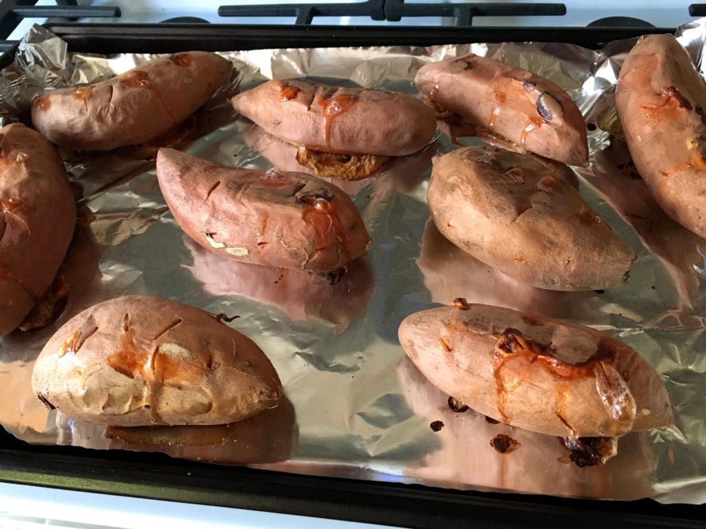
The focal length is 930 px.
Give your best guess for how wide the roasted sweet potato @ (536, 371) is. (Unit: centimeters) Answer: 5.9
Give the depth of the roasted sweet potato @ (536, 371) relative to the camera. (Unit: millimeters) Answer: 490
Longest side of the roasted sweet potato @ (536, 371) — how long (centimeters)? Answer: 15.0
